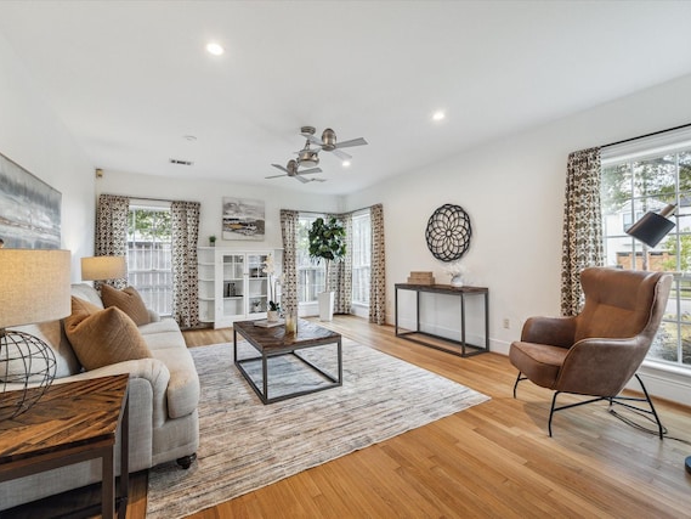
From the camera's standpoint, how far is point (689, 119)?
2.54 meters

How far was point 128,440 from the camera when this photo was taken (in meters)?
1.52

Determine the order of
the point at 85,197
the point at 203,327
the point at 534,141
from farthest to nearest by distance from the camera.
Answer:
1. the point at 203,327
2. the point at 85,197
3. the point at 534,141

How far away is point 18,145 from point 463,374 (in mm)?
4114

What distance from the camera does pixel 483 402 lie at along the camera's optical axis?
2.61m

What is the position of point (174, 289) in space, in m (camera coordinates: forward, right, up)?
(5.29, -2.83, -0.50)

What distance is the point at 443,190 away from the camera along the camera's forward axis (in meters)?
4.61

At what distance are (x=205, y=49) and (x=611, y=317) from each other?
3.52 meters

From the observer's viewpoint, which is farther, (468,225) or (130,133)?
(468,225)

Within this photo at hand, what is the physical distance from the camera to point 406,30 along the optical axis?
201 centimetres

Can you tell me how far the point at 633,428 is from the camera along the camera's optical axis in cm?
222

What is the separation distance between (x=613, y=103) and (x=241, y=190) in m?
5.27

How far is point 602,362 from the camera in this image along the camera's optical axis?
82.5 inches

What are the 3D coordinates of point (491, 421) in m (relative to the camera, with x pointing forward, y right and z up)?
(2.33, 1.05, -1.16)

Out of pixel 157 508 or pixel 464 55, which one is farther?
pixel 464 55

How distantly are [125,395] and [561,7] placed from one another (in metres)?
2.98

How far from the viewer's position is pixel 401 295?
547cm

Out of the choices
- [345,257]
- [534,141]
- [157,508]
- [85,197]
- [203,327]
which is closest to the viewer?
[157,508]

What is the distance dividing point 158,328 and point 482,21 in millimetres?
3679

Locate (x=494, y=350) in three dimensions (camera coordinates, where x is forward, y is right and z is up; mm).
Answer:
(3959, 1830, -1115)

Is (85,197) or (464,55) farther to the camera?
(85,197)

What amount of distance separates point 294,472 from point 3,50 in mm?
3110

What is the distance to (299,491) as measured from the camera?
1.64 metres
